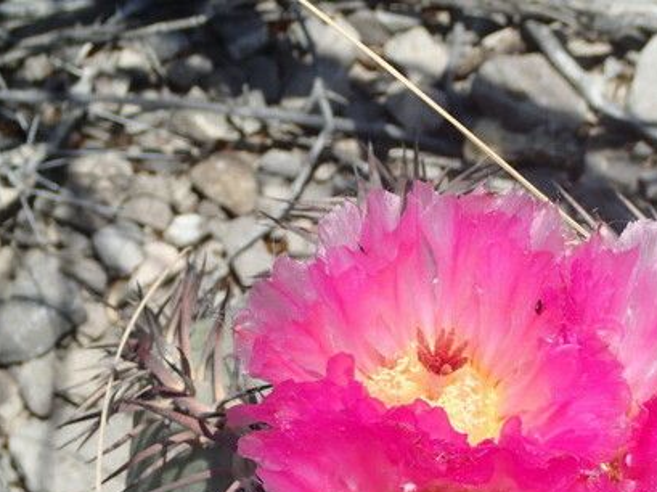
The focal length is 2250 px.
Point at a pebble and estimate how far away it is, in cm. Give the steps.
Location: (68, 463)
Endpoints: (10, 454), (122, 475)
Apparent size = sqrt((122 - 10)^2 + (475 - 454)^2) = 114 px
Physical size: about 3.4 cm
Depth = focal length * physical size / apparent size = 2250 * 3.4 / 114 = 67.1 cm
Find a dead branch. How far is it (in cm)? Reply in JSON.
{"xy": [635, 126], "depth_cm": 70.6}
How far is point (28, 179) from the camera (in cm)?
69.8
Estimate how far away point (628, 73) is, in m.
0.720
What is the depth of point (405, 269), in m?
0.462
